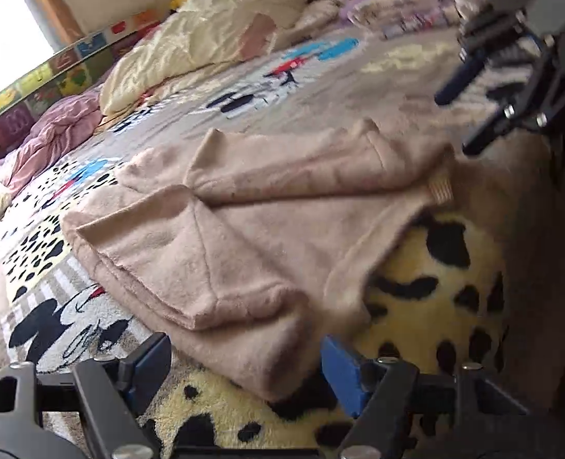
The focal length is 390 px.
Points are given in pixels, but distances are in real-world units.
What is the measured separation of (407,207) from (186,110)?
699 mm

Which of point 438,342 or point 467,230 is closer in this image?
point 438,342

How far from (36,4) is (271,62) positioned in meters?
1.50

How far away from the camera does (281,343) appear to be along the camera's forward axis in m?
0.18

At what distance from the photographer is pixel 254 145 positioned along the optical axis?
385 mm

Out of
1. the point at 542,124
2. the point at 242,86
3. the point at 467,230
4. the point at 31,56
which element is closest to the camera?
the point at 542,124

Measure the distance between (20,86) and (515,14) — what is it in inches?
74.29

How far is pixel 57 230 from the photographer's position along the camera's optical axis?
1.793ft

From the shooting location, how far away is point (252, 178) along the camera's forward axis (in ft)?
1.07

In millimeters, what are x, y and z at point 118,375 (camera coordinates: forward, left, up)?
(93, 44, -40)

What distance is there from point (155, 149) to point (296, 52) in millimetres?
546

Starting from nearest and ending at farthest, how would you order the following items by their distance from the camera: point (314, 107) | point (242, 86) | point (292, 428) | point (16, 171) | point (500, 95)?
point (292, 428), point (500, 95), point (314, 107), point (242, 86), point (16, 171)

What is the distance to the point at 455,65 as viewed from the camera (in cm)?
45.6

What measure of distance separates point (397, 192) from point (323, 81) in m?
0.39

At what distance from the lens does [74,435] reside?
18.7 centimetres

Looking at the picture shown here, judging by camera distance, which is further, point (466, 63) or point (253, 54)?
point (253, 54)

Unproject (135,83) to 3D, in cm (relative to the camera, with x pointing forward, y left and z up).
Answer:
(117.8, 48.6, 50.2)

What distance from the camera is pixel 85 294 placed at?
0.33 meters

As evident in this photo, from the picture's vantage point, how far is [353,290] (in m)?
0.21

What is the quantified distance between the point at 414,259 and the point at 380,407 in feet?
0.53

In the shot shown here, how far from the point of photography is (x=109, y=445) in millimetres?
56

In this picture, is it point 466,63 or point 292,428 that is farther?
point 466,63

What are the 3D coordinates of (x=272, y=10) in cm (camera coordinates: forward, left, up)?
(108.4, 1.9, 69.7)
